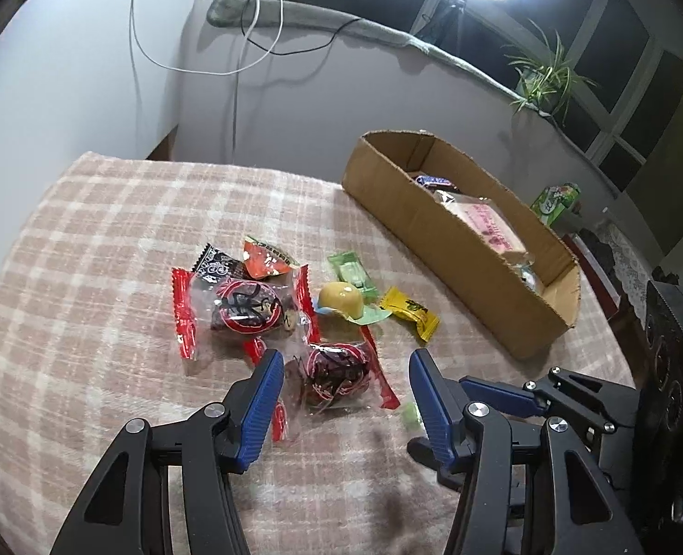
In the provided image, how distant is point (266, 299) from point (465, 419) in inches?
4.49

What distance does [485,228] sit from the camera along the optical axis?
24.4 cm

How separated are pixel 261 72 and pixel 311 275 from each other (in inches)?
20.99

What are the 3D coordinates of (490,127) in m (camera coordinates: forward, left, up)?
(0.595, -0.387, 0.396)

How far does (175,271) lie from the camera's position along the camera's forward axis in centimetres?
14.4

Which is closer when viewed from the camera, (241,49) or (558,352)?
(558,352)

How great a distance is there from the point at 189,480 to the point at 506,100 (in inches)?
32.74

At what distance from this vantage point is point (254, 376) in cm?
9.7

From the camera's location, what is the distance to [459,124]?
1.959 feet

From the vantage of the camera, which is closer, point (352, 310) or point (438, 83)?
point (352, 310)

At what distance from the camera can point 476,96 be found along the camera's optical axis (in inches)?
20.87

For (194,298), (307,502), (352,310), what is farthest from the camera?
(352,310)

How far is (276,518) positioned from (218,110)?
0.703 metres

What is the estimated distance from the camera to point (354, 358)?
13.8cm

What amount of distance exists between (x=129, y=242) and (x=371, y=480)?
0.737 ft

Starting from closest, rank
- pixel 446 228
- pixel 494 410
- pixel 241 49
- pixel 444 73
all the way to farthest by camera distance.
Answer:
pixel 494 410
pixel 446 228
pixel 241 49
pixel 444 73

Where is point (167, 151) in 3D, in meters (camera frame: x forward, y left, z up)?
(0.564, 0.438, 0.317)

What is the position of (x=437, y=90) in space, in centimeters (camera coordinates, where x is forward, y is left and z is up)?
(52.7, -21.9, 43.3)

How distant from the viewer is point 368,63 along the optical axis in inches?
18.84

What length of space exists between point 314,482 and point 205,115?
2.294 ft

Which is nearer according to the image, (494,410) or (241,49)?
(494,410)

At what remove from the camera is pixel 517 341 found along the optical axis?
0.671ft

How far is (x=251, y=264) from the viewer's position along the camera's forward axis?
0.540 feet
